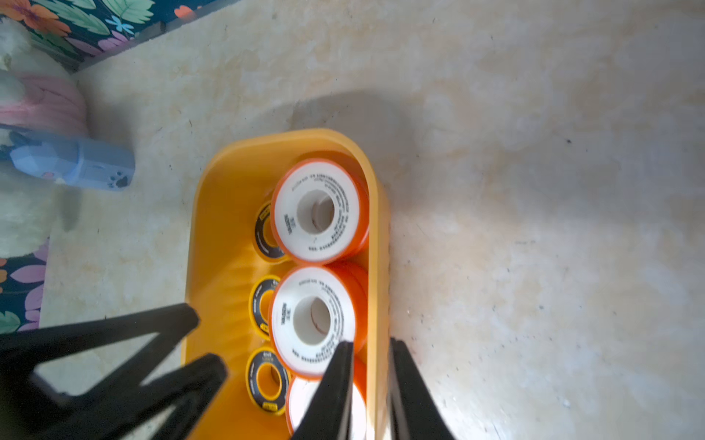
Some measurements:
If the next step is grabbing the black-and-yellow spool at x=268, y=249, which way, right or left in the camera image, should the gripper head? -> left
A stop to keep the black-and-yellow spool from being dragged toward the gripper should go on which side of the black-and-yellow spool, right or left, in the camera's view? -> right
